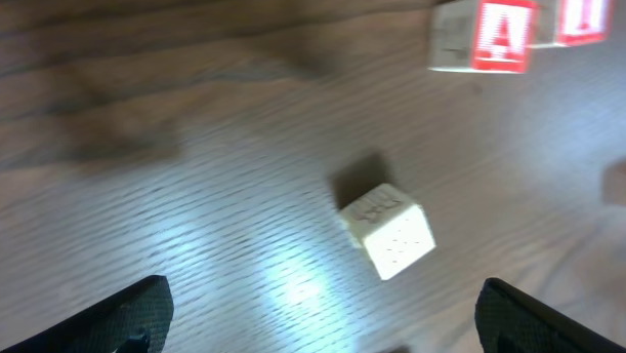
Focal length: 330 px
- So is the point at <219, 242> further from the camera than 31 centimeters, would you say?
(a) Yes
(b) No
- b
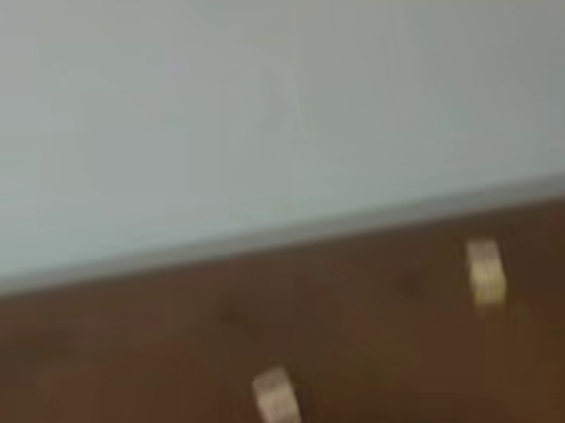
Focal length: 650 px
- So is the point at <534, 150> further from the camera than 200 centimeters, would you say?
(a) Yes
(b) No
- b
